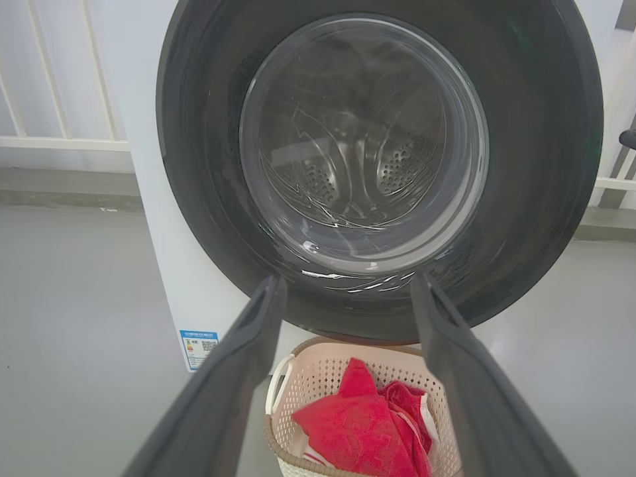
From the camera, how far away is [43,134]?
1253mm

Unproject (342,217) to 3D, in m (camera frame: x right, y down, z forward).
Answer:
(0.039, -0.032, 0.492)

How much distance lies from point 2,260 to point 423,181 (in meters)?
1.262

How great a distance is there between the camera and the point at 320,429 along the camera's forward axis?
0.473m

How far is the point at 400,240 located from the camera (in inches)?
18.90

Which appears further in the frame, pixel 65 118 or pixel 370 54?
pixel 65 118

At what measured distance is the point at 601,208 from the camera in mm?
1367

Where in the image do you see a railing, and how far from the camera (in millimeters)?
(23, 142), 1267 millimeters

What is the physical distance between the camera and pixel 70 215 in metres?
1.287

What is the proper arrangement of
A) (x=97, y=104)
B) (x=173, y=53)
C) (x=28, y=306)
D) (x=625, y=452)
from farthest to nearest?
(x=97, y=104) → (x=28, y=306) → (x=625, y=452) → (x=173, y=53)

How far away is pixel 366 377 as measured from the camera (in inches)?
21.46

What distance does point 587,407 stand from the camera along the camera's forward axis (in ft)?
1.890

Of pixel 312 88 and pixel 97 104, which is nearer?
pixel 312 88

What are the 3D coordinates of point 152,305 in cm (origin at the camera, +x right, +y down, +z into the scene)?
(-41.5, 17.0, 85.3)

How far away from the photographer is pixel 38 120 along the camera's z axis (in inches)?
48.18

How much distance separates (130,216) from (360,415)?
1.177 metres

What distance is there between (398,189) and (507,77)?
19.4 centimetres

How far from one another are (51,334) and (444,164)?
2.981 feet
